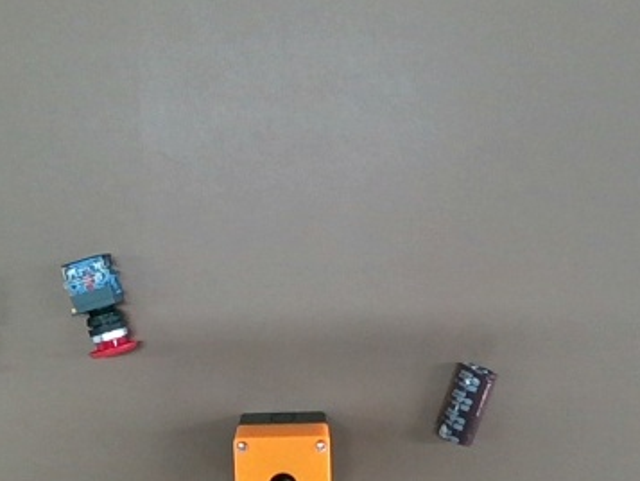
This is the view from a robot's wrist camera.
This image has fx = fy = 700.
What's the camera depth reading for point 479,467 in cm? 57.2 centimeters
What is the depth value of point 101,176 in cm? 54.6 centimeters
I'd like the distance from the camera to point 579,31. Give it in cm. 55.2 centimeters
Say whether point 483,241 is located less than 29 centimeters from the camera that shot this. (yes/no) No
